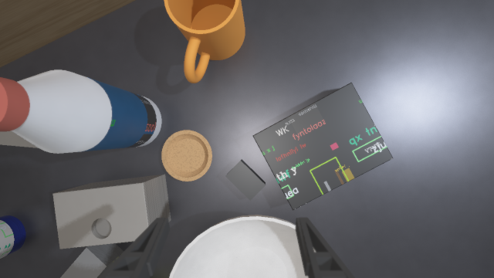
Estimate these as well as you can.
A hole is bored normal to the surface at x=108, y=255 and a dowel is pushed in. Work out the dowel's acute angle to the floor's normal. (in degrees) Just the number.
90
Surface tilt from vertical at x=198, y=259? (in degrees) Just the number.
40
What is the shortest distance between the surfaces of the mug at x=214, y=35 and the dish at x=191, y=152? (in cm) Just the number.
5.4
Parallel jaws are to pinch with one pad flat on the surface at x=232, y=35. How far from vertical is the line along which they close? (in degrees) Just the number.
90
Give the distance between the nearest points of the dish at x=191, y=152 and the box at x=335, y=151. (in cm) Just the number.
4.9
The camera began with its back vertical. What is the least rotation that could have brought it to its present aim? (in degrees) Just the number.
87
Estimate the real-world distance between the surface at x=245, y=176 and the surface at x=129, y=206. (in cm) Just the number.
11.7
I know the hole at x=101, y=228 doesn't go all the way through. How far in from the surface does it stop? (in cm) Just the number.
0.7
